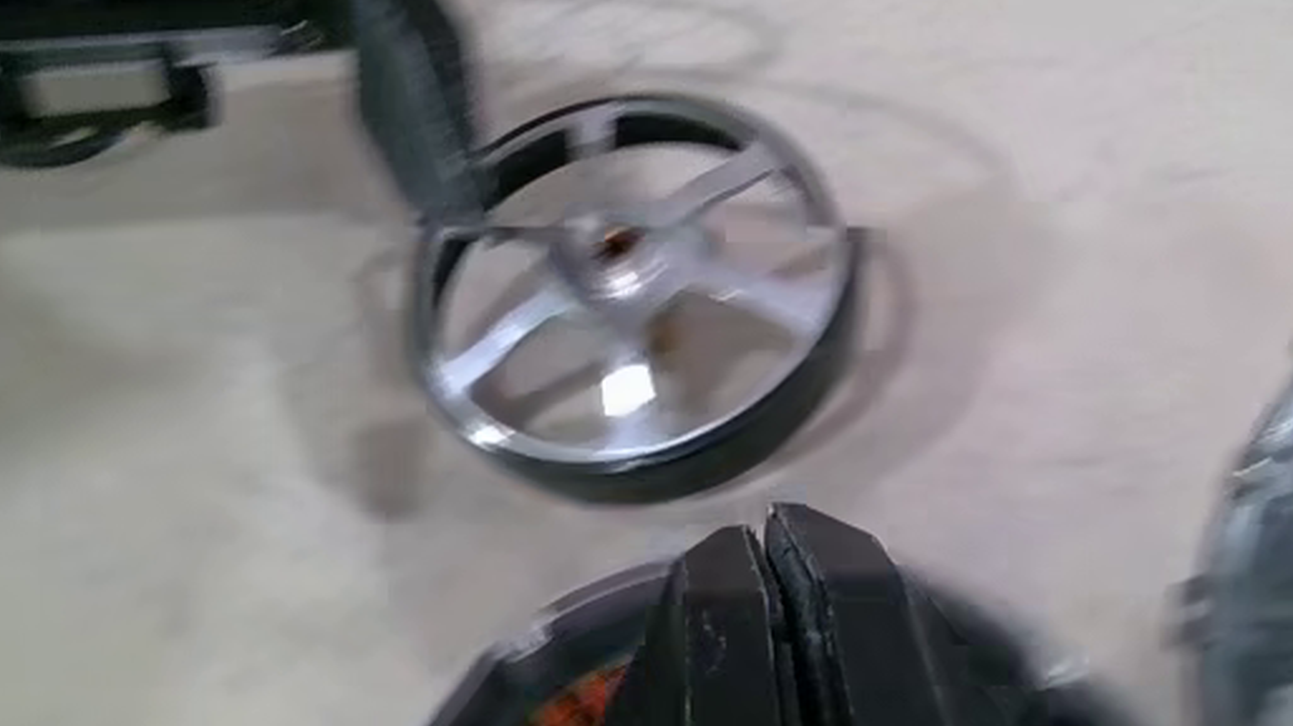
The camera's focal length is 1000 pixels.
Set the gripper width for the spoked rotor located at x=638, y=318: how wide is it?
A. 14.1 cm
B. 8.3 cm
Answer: B
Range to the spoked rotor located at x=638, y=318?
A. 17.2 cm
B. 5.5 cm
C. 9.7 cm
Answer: A
